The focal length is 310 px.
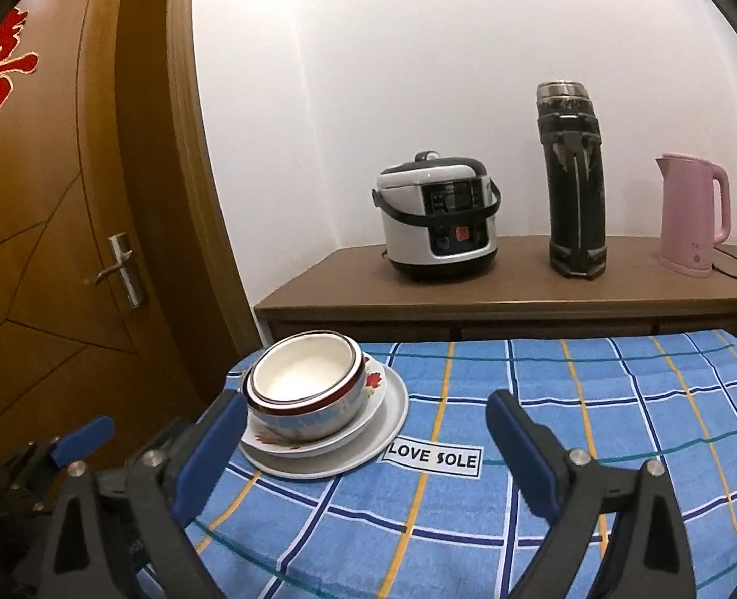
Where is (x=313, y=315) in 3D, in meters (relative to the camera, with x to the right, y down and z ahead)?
(-0.094, 0.027, 0.527)

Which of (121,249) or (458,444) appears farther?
(121,249)

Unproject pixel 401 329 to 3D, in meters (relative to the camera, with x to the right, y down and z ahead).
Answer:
(0.052, 0.047, 0.483)

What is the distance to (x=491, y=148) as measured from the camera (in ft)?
2.16

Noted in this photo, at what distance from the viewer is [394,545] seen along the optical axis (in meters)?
0.18

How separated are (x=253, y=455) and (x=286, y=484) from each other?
5.0 centimetres

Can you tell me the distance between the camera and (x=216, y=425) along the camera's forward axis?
0.269 feet

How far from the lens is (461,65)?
1.920ft

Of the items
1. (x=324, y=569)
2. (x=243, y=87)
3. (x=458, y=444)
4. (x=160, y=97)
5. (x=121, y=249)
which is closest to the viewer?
(x=324, y=569)

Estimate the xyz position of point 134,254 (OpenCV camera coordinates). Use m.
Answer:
(-0.481, -0.097, 0.499)

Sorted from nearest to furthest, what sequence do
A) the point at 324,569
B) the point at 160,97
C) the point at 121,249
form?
the point at 324,569
the point at 160,97
the point at 121,249

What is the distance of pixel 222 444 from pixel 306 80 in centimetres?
93.5

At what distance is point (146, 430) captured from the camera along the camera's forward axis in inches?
19.44

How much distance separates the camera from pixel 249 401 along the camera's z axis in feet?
0.83

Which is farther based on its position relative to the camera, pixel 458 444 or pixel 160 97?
pixel 160 97

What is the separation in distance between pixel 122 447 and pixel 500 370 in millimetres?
701

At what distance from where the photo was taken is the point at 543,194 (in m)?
0.66

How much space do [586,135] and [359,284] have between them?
48.1 centimetres

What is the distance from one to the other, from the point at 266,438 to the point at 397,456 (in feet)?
0.42

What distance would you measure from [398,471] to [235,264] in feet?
1.46

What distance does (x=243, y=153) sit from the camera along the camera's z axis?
0.53 metres

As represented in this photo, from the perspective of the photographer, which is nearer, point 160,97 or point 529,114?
point 160,97

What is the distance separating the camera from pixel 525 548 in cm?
14.8
